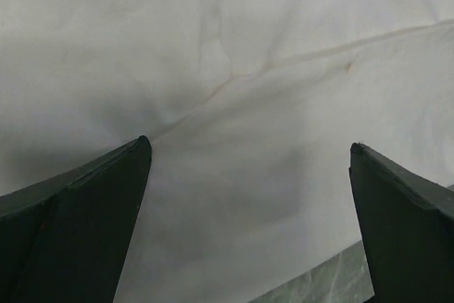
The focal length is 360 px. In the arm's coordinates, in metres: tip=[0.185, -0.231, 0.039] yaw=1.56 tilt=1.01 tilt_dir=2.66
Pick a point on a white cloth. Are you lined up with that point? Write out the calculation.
White cloth: at (229, 21)
Spot straight below the gripper: (214, 142)
Error right in the image ≈ 0.006 m
Error up in the image ≈ 0.058 m
Image right, in the arm's axes = (cos(yaw), sin(yaw)) = (cos(1.56), sin(1.56)) = (0.011, 1.000)
Image up, in the arm's axes = (-sin(yaw), cos(yaw)) = (-1.000, 0.011)
Move = error right · image right + error up · image up = 0.006 · (0.011, 1.000) + 0.058 · (-1.000, 0.011) = (-0.058, 0.007) m
Target = tip + move = (0.185, -0.231) + (-0.058, 0.007) = (0.127, -0.224) m
Distance to move = √((-0.058)² + 0.007²) = 0.058 m
Lined up (within 0.02 m)? 0.058 ≥ 0.02, so no
